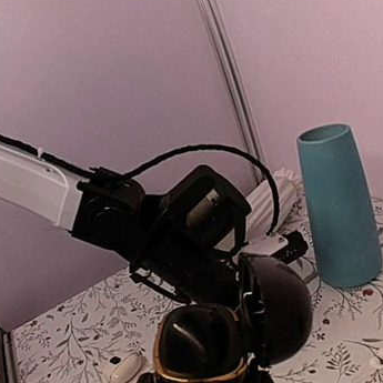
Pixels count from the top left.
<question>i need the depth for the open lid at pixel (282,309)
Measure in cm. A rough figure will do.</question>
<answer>About 8 cm from the camera.</answer>
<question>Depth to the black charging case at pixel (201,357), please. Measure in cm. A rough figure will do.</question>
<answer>Roughly 8 cm.</answer>
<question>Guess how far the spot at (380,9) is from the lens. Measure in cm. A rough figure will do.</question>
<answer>Approximately 49 cm.</answer>
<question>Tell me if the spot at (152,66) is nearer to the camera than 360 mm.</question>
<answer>No</answer>
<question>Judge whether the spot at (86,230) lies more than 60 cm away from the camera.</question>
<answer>No</answer>
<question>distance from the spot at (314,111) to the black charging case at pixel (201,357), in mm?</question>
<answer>About 721 mm.</answer>
